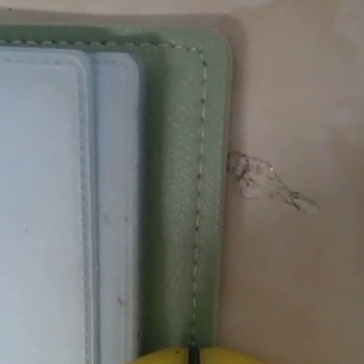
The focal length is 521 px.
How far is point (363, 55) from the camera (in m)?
0.08
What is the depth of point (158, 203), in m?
0.09
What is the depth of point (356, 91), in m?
0.08
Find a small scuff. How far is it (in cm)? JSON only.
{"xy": [272, 186], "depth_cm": 8.5}
